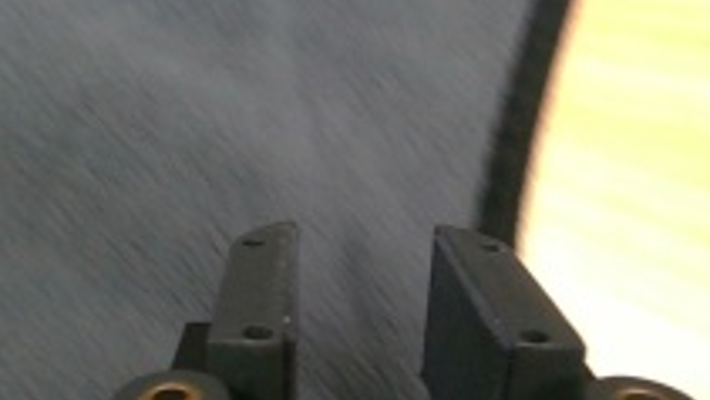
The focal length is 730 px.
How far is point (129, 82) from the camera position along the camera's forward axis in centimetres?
16.7

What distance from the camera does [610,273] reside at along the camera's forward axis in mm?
148

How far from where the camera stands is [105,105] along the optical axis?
0.533 feet

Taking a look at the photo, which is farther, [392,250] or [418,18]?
[418,18]

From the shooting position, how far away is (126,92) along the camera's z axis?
16.5 centimetres

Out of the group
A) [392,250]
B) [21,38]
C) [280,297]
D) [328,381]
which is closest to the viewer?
[280,297]

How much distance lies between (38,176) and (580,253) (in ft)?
0.37

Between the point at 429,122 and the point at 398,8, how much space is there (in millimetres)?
37

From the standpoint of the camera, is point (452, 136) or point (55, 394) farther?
point (452, 136)

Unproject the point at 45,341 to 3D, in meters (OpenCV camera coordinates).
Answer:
(-0.059, 0.027, 0.134)

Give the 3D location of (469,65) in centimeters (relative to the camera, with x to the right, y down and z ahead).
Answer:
(2.6, -3.1, 17.7)

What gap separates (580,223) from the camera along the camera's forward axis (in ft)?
0.51

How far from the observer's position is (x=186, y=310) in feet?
0.43

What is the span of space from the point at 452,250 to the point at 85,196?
0.288 ft

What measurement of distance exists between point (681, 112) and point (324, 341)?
0.337 ft

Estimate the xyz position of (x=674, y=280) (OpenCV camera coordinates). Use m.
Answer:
(0.063, 0.016, 0.148)

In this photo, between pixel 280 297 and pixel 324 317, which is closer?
pixel 280 297

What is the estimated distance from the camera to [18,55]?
0.17 m

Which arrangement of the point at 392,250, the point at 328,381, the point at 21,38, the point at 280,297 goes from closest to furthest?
the point at 280,297 < the point at 328,381 < the point at 392,250 < the point at 21,38

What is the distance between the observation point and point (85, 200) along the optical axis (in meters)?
0.15

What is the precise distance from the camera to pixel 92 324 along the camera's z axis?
0.14 m

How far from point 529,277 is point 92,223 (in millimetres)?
95

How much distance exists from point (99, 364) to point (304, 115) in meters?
0.07
